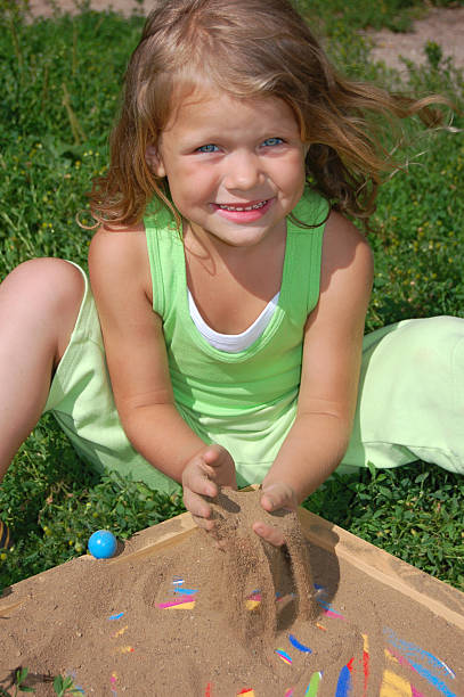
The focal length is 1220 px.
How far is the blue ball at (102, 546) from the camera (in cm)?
101.3
